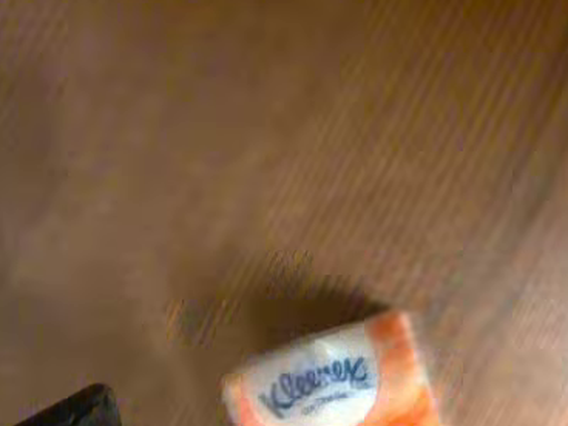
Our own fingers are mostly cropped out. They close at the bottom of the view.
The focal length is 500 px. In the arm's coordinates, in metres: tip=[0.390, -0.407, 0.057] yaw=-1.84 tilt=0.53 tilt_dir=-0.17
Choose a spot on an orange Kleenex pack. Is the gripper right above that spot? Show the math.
Orange Kleenex pack: pixel (341, 415)
Where the gripper would land: (371, 361)
Offset right in the image ≈ -0.009 m
Offset up in the image ≈ -0.017 m
Image right, in the arm's axes = (cos(yaw), sin(yaw)) = (cos(-1.84), sin(-1.84)) = (-0.266, -0.964)
Image up, in the arm's axes = (-sin(yaw), cos(yaw)) = (0.964, -0.266)
Move = offset right × image right + offset up × image up = -0.009 × (-0.266, -0.964) + (-0.017) × (0.964, -0.266) = (-0.014, 0.013) m
Target = tip + move = (0.390, -0.407) + (-0.014, 0.013) = (0.376, -0.394) m
Length of the move = √((-0.014)² + 0.013²) = 0.019 m
Lined up (within 0.02 m)? 0.019 < 0.02, so yes
